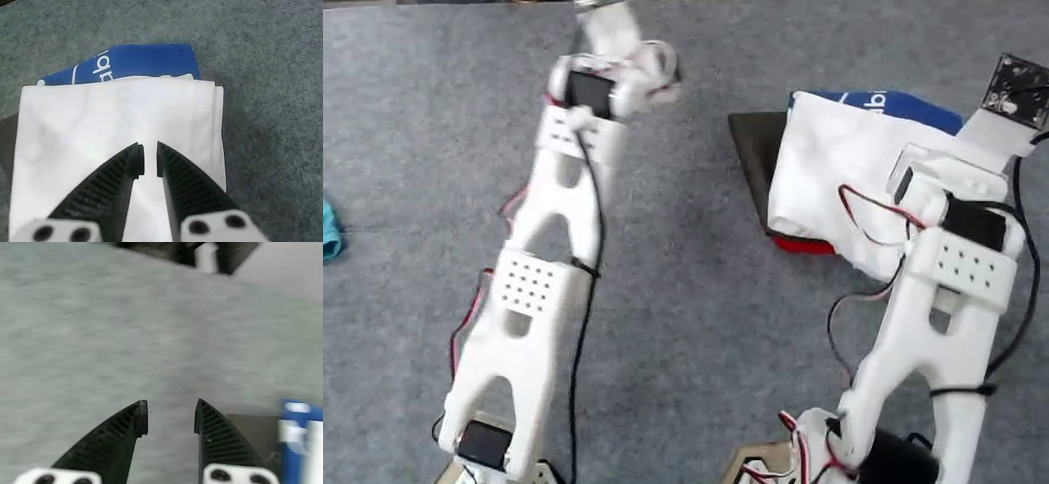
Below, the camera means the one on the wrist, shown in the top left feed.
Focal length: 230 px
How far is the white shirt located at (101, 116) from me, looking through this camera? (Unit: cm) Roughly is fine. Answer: about 19 cm
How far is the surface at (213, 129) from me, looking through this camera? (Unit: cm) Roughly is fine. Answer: about 18 cm
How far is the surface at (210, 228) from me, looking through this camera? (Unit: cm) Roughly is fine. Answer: about 7 cm
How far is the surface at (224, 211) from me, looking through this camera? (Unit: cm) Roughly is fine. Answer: about 8 cm
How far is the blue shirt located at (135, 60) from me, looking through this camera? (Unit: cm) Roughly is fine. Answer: about 20 cm
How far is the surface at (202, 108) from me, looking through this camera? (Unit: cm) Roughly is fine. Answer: about 18 cm
